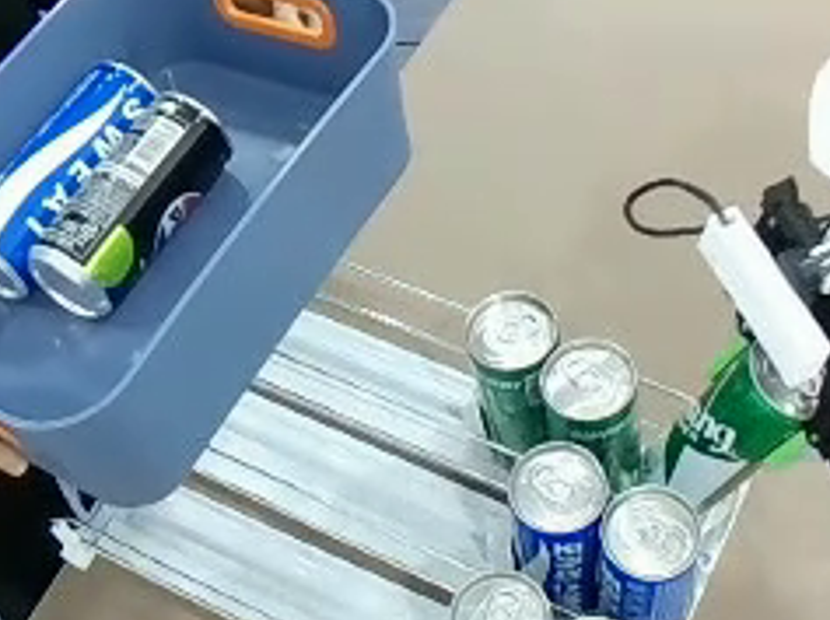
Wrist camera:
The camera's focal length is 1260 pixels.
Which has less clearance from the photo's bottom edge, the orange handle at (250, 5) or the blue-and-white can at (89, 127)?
the blue-and-white can

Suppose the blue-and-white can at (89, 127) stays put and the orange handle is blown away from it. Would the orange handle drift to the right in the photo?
yes

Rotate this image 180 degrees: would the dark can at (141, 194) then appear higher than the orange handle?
yes

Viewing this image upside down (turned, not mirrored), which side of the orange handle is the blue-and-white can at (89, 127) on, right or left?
right

